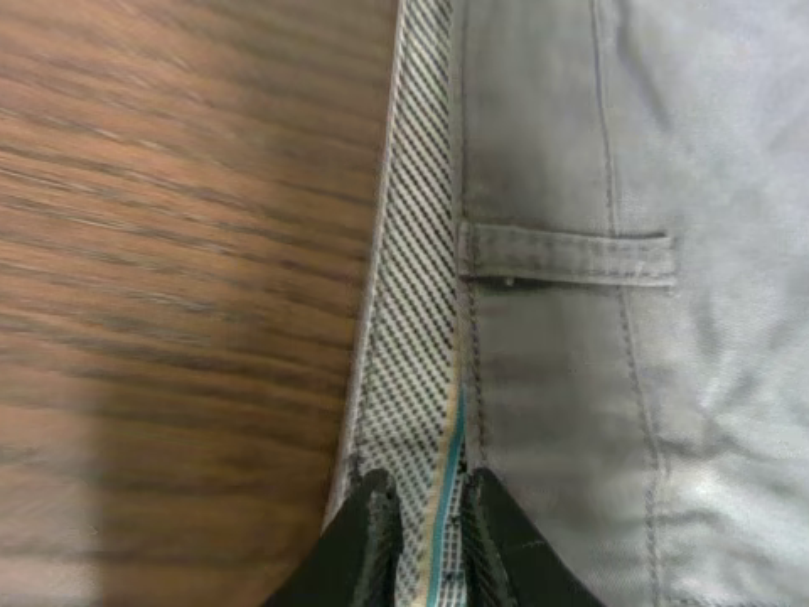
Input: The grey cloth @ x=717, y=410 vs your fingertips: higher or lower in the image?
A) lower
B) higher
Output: B) higher
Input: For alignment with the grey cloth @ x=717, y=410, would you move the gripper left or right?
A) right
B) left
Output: A) right
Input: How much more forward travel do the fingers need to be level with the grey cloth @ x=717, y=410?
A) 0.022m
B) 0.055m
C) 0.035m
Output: C) 0.035m
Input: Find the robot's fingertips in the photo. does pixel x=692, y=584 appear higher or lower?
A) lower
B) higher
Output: A) lower
